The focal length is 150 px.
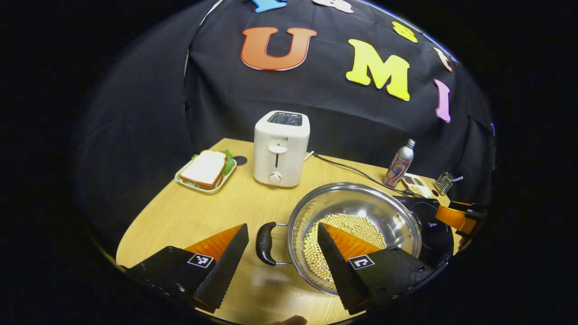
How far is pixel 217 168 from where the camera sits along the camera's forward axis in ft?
1.022

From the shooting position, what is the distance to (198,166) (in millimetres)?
304

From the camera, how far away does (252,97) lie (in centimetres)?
49.4

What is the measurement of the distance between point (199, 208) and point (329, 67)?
655 mm

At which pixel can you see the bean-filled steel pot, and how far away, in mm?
[356,212], 272 mm

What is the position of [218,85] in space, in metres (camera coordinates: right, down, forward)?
(-0.280, -0.368, 0.450)

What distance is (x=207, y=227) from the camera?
0.214 m

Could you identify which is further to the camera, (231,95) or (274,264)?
(231,95)

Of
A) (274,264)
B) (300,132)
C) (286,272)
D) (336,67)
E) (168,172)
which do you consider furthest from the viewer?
(168,172)

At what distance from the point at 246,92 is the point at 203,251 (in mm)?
576

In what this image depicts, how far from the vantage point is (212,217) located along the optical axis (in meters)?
0.236

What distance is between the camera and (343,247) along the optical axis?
93 millimetres

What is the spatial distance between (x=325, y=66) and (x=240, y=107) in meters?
0.385

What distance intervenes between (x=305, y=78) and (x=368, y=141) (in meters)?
0.409

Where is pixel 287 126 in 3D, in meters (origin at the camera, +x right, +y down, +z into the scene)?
(0.000, -0.094, 0.292)

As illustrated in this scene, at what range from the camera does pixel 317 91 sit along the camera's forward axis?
18.98 inches

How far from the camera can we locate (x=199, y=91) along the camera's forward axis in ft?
1.477

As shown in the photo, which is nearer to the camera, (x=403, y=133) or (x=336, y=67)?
(x=336, y=67)
